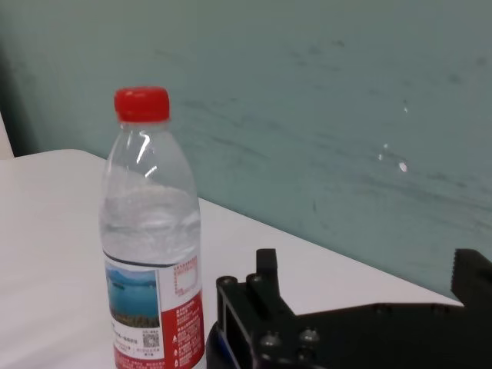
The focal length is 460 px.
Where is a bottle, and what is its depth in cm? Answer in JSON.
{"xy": [149, 211], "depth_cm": 27.8}
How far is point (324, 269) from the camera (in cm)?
52.6
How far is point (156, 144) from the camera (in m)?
0.280
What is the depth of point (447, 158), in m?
0.444
